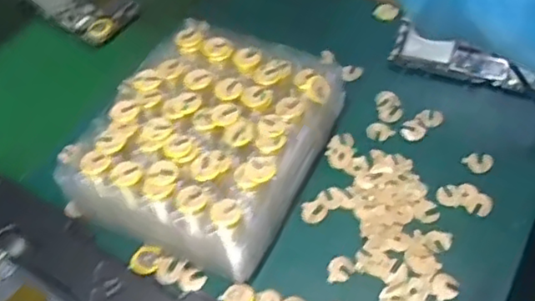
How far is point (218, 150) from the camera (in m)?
0.439
